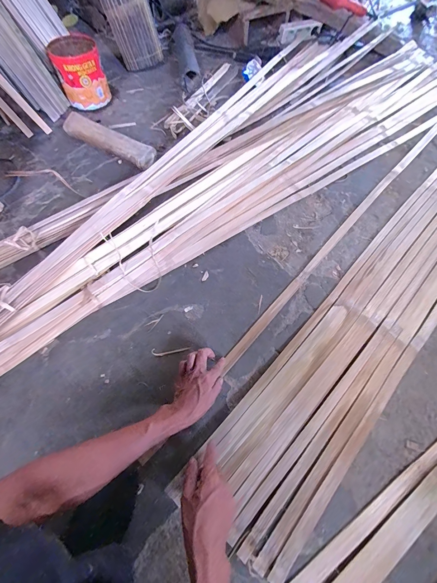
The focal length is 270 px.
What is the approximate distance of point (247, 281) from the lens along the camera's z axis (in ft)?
2.214

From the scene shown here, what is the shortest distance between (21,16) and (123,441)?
4.135ft

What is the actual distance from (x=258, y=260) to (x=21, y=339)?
562 millimetres

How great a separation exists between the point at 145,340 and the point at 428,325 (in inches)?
25.80

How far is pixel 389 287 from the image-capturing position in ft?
2.217

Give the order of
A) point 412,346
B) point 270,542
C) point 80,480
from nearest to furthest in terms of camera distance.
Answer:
point 80,480
point 270,542
point 412,346

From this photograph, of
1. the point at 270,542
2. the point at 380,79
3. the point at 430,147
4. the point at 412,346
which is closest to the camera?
the point at 270,542

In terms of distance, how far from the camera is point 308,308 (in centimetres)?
65.1

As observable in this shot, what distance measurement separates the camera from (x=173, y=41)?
1.157 metres

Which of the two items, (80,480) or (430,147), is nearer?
(80,480)

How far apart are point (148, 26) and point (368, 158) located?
2.941 ft

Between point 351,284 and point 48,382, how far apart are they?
0.729 meters

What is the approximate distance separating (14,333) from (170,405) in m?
0.378

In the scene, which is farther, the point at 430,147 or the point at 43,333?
the point at 430,147

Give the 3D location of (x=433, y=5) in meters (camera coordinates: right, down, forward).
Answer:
(1.040, -1.383, 1.311)

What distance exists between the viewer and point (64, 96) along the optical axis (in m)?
0.968

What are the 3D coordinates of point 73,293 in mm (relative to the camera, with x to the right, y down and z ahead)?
(-338, 6, 632)

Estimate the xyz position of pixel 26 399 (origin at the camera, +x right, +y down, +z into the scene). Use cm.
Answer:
(-39.3, 22.0, 55.6)

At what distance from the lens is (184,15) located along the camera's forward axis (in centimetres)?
123.9

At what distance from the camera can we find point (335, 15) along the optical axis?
44.45 inches

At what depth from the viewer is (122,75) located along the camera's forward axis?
1024mm

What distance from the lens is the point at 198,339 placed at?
2.000ft

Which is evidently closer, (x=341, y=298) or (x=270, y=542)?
(x=270, y=542)
